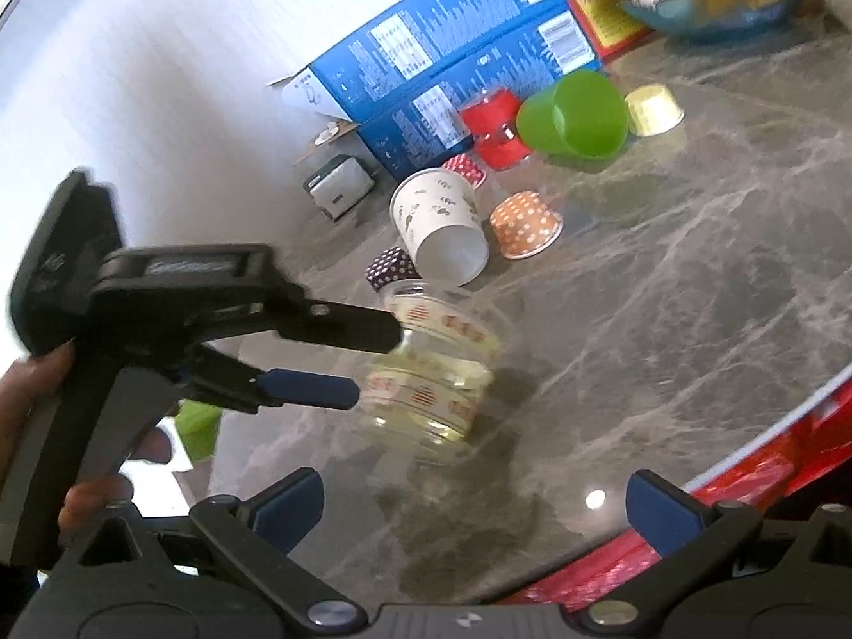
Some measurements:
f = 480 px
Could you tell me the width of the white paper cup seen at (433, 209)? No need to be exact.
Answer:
roughly 57 millimeters
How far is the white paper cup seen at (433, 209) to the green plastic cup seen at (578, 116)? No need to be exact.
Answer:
They're about 137 millimeters apart.
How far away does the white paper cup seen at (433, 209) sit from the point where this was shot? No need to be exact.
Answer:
Depth: 323 millimeters.
